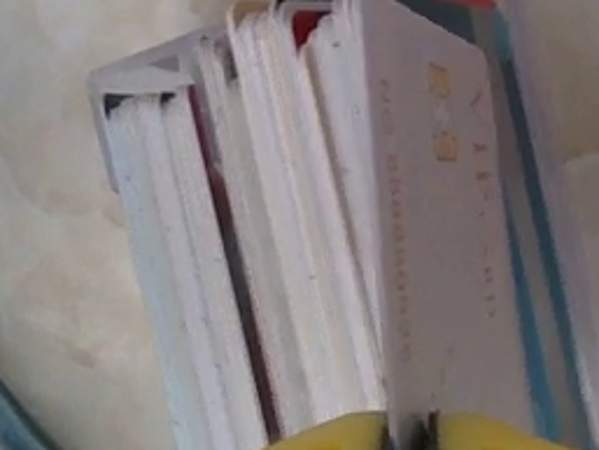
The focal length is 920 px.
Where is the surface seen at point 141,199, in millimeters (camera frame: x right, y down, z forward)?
(-28, -5, 172)

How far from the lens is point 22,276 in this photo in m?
0.282

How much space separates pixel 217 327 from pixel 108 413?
0.118m

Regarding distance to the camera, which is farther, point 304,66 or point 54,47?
point 54,47

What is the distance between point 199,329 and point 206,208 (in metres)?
0.022

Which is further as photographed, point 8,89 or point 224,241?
point 8,89

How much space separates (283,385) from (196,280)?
0.025 meters

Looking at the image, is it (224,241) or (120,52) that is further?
(120,52)

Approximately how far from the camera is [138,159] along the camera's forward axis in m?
0.171

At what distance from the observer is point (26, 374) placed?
0.947ft

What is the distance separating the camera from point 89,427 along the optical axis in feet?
0.910

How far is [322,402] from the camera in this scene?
148 millimetres

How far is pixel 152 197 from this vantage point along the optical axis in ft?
0.557

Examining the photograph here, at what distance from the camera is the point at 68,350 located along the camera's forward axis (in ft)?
0.907

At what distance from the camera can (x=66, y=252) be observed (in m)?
0.270

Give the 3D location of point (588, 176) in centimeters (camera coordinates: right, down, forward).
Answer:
(5.8, -1.0, 18.0)

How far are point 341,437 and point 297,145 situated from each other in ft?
0.220

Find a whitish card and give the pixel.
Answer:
[446,220]
